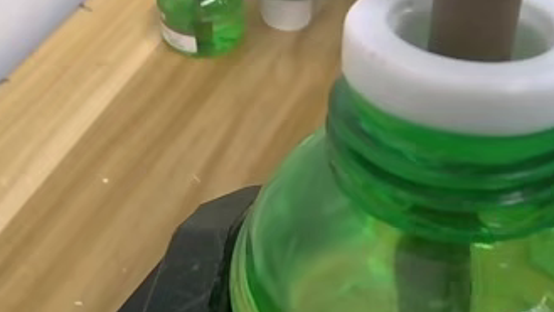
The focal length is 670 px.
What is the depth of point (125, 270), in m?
0.276
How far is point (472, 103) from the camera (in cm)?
5.5
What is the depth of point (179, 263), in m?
0.071
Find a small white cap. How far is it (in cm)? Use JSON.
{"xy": [288, 16], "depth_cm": 37.3}
